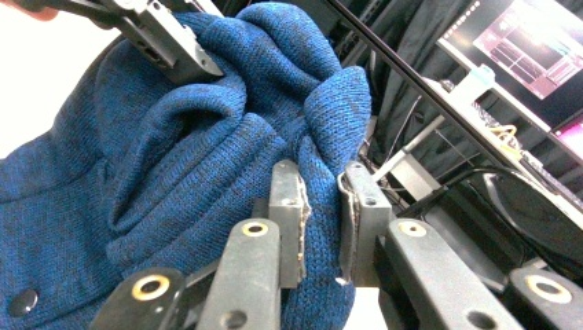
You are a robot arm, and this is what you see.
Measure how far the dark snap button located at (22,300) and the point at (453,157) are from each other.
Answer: 201.1 centimeters
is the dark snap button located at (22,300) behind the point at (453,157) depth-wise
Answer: no
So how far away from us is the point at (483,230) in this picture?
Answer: 115.1 centimeters
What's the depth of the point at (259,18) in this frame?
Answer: 12.9 centimeters
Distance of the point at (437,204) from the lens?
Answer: 117.5 centimeters
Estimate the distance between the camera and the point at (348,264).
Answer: 7.7 centimeters
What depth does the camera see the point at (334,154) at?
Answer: 8.8 centimeters
